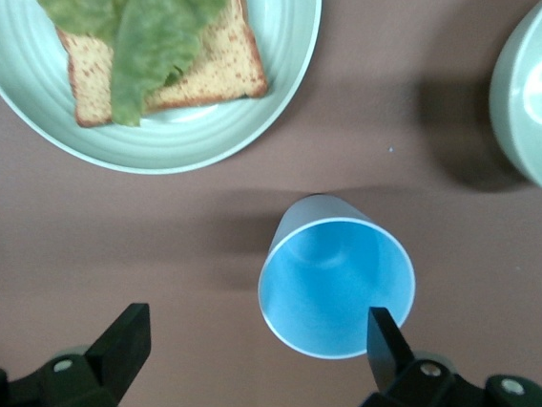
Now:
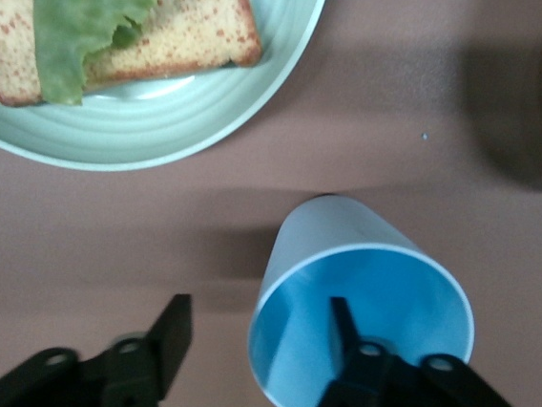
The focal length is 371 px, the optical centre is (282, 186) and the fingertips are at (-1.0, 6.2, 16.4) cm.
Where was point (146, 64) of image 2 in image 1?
[185, 97]
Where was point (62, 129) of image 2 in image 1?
[118, 143]
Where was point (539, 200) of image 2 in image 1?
[481, 199]
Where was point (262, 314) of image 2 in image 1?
[268, 268]
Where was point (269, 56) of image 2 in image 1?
[273, 91]
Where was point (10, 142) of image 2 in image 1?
[83, 153]
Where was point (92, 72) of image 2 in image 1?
[146, 102]
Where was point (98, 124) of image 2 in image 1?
[145, 140]
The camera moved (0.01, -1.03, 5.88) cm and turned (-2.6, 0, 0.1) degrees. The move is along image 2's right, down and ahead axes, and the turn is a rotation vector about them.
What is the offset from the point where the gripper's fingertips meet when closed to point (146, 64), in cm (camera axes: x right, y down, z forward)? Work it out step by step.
Match in image 1: (185, 97)
Lens distortion: small
Without the rotation = (185, 97) rotated by (2.6, 0, -0.1) degrees = (184, 79)
Parallax in x = 184 - 146 = 38 px
Pixels from centre = 184 - 282 = -98 px
Depth = (focal length × move right - pixels from centre × move ahead) / parallax = (371 × 0.01 - (-98) × 5.88) / 38 = (3.71 - (-576.24)) / 38 = 579.95 / 38 = 15.3 cm
Right of the camera = (x - centre x) × depth / focal length = (146 - 282) × 15.3 / 371 = -5.6 cm
Down from the camera = (y - centre y) × depth / focal length = (64 - 186) × 15.3 / 371 = -5.0 cm
From the fingertips = (right, down, depth) - fingertips = (-5.6, -5.0, 15.3) - (-1.0, 6.2, 16.4) = (-4.6, -11.2, -1.1) cm
Between the fingers? no
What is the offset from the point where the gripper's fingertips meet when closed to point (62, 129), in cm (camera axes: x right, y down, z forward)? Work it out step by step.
Match in image 1: (118, 143)
Lens distortion: small
Without the rotation = (118, 143) rotated by (2.6, 0, -0.1) degrees = (117, 126)
Parallax in x = 117 - 62 = 55 px
Pixels from centre = 117 - 282 = -165 px
Depth = (focal length × move right - pixels from centre × move ahead) / parallax = (371 × 0.01 - (-165) × 5.88) / 55 = (3.71 - (-970.2)) / 55 = 973.91 / 55 = 17.7 cm
Right of the camera = (x - centre x) × depth / focal length = (62 - 282) × 17.7 / 371 = -10.5 cm
Down from the camera = (y - centre y) × depth / focal length = (129 - 186) × 17.7 / 371 = -2.7 cm
From the fingertips = (right, down, depth) - fingertips = (-10.5, -2.7, 17.7) - (-1.0, 6.2, 16.4) = (-9.5, -8.9, 1.3) cm
Between the fingers? no
